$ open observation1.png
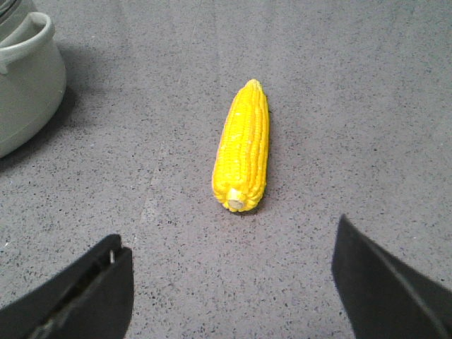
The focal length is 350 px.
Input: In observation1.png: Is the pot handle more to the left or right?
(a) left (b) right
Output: a
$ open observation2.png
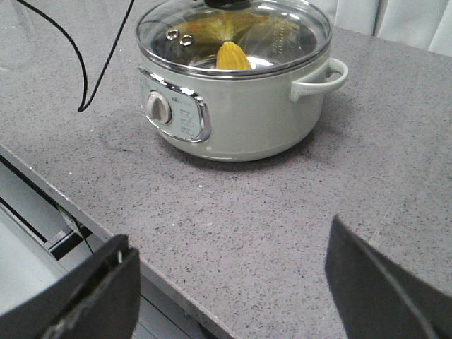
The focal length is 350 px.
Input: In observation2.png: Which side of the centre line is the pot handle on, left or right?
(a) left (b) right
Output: b
